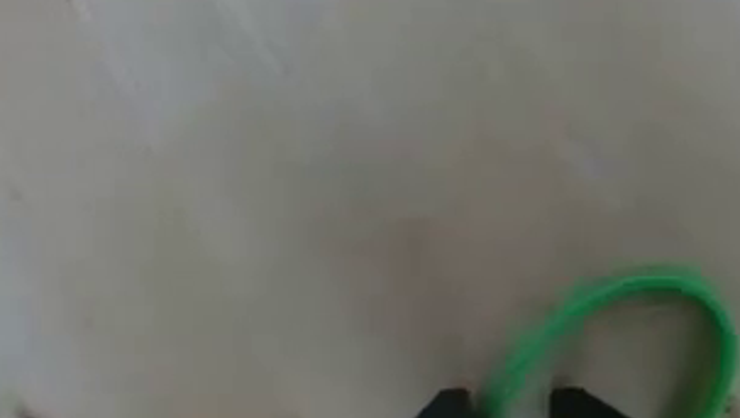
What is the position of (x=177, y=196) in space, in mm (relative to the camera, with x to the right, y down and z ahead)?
(-22, -1, 93)

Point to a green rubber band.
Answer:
[685,326]

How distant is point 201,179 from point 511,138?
35 mm

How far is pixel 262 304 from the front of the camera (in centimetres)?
9.5

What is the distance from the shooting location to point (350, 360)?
9.5 cm

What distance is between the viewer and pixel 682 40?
7.9 centimetres

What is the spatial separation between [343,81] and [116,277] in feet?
0.120

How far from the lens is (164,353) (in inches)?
3.89

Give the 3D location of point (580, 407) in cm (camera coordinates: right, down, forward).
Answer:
(2.5, 2.4, 9.1)

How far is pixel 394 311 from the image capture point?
92mm

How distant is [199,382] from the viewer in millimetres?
99

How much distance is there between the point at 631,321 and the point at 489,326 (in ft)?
0.053

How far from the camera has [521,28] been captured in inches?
3.19

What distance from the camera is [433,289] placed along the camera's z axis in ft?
0.297

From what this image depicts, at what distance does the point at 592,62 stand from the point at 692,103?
0.011m
